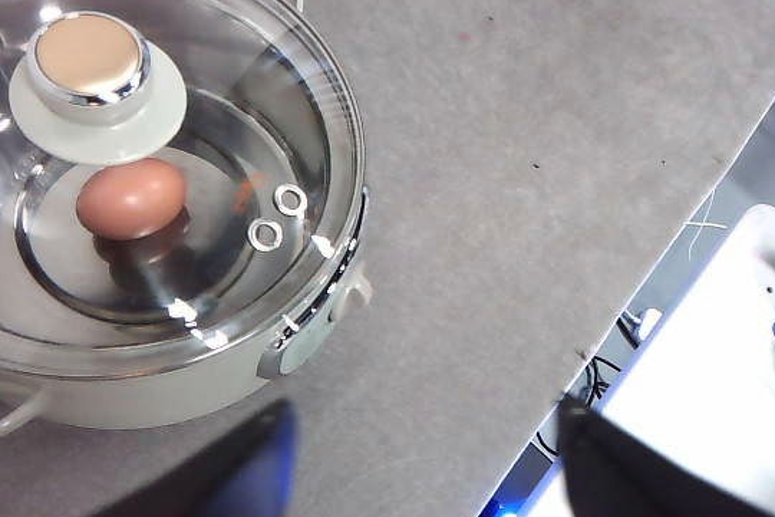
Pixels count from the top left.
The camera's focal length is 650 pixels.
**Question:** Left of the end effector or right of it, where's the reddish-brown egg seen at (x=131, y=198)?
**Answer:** Left

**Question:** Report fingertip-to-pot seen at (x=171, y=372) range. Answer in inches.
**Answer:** 7.5 inches

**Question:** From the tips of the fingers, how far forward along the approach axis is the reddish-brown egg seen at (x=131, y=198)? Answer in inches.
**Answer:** 9.1 inches

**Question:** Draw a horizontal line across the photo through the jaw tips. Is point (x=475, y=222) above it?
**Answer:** Yes

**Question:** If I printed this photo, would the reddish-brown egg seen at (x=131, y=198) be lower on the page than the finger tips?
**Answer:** No

